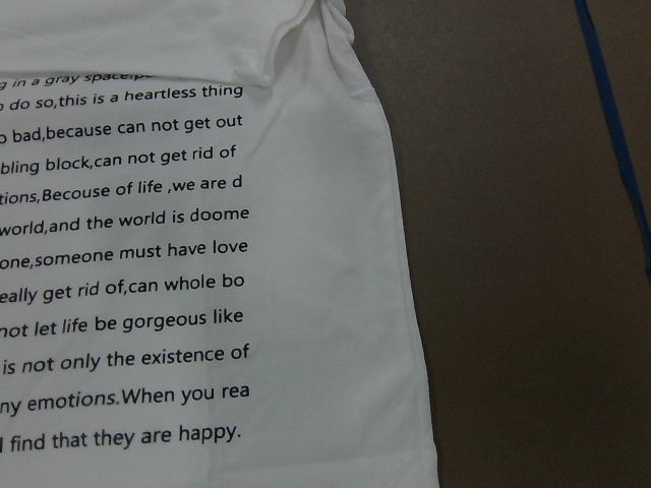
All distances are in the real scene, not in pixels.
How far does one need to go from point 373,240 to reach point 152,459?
186mm

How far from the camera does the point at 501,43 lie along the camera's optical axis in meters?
0.343

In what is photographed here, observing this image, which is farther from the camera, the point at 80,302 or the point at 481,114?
the point at 481,114

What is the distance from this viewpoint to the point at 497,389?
0.918 ft

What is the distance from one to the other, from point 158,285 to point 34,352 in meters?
0.084

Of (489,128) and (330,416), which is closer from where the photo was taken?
(330,416)

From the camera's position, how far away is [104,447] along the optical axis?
0.899 feet

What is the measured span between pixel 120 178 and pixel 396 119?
19.4cm

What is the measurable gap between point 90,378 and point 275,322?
0.116 m

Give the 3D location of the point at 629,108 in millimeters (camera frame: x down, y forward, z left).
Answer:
(-94, 327, -211)

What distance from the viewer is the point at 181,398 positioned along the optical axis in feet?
0.923

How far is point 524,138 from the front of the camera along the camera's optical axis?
0.322 metres

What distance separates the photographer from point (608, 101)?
32.9cm

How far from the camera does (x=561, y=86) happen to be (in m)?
0.332

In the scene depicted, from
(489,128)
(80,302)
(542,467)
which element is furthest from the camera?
(489,128)

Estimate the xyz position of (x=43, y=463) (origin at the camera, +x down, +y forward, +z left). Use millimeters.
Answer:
(129, 272, 165)

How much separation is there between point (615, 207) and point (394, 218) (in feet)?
0.477

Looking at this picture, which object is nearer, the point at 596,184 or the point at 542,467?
the point at 542,467

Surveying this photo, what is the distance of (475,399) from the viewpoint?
27.9 centimetres

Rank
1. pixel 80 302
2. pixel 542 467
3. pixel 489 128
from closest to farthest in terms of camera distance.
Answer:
pixel 542 467
pixel 80 302
pixel 489 128

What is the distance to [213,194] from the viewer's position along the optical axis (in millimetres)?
314

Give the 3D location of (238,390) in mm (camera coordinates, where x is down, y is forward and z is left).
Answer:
(89, 282, 53)

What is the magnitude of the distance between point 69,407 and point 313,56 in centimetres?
28.3
